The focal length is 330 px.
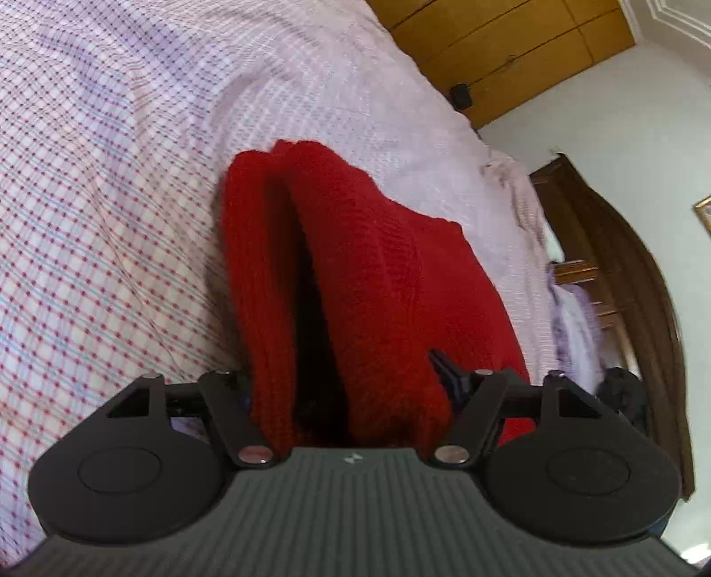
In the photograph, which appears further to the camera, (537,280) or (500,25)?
(500,25)

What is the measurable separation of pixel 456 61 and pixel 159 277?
280.9 cm

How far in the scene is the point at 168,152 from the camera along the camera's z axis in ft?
0.51

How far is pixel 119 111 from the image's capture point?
0.14 meters

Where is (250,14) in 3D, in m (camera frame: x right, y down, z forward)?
(-0.145, -0.372, 0.327)

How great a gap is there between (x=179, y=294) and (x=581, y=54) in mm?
3331

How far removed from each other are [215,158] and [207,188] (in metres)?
0.03

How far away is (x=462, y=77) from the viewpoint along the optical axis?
7.281 ft

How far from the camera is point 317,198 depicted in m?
0.13

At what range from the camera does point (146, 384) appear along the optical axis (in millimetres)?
83

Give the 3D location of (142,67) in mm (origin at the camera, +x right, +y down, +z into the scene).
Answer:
(-142, -145, 151)

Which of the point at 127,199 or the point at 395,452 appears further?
the point at 127,199

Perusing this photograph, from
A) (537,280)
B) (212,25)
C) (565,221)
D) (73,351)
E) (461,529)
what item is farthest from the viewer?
(565,221)

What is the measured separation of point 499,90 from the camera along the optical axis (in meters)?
2.27

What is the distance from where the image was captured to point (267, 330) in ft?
0.39

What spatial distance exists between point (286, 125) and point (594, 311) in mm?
1543

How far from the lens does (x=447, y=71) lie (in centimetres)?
219.4

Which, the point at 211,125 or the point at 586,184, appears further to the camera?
the point at 586,184

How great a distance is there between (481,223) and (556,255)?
94.0cm

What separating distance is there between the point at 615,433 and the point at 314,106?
15.04 inches

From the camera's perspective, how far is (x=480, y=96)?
2.34 meters

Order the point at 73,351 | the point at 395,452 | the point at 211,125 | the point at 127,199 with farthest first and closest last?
the point at 211,125, the point at 127,199, the point at 73,351, the point at 395,452

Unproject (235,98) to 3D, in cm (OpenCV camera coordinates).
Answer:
(-9.6, -14.8, 22.2)
